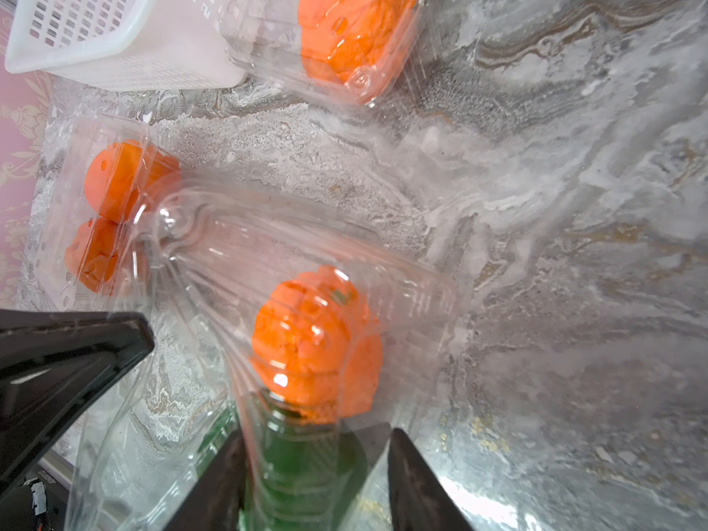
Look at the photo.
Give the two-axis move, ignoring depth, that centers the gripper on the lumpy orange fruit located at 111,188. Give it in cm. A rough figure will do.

16 cm left, 3 cm up

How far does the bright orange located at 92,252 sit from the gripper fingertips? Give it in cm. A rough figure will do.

25 cm

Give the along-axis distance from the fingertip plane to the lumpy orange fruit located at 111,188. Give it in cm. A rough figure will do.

19 cm

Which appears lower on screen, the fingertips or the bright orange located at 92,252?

the fingertips

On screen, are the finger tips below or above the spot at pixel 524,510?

above

